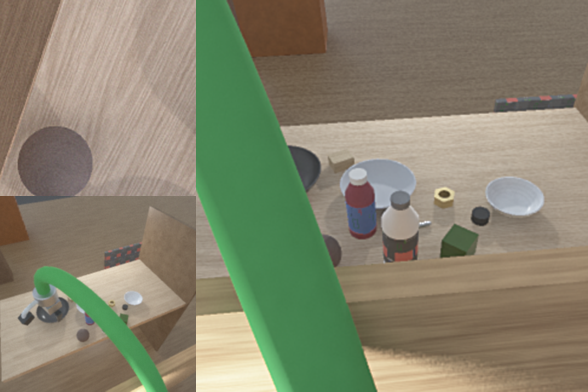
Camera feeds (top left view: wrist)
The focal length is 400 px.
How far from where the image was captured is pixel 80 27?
0.346 meters

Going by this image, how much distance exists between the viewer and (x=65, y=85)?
14.26 inches

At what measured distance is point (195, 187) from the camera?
1.325 feet

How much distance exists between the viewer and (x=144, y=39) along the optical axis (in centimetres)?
35.1

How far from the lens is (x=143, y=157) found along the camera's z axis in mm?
390

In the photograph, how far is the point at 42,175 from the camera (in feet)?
1.044
